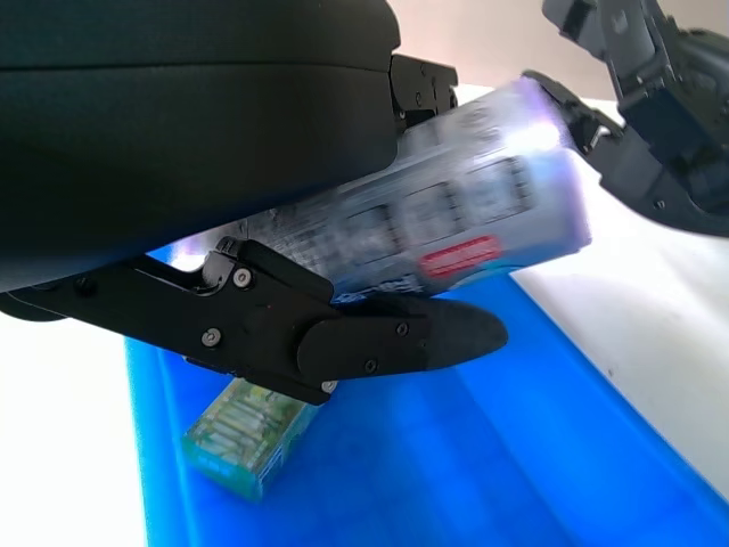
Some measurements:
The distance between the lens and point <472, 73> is 70.4 centimeters.
